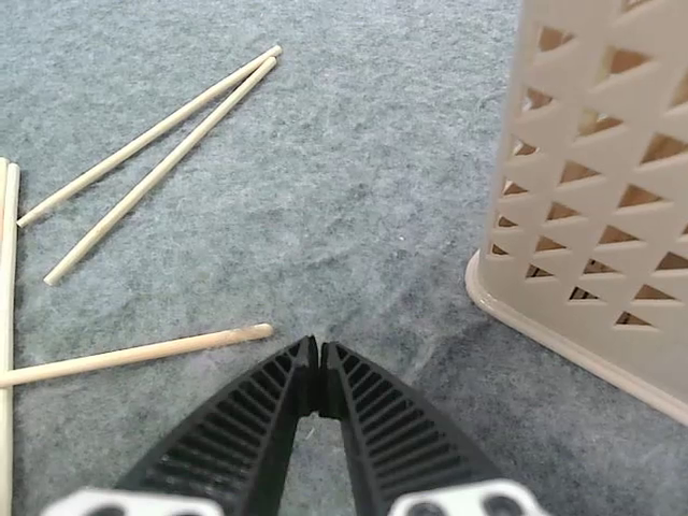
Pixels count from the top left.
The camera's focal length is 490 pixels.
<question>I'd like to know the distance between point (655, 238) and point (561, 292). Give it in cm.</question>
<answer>4.4</answer>
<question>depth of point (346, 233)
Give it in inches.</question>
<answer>8.6</answer>
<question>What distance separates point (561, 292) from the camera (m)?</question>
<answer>0.164</answer>
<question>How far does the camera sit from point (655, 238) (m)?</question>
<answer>0.124</answer>
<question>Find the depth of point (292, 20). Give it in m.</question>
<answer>0.323</answer>
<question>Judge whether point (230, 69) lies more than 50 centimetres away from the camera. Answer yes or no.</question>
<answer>no</answer>
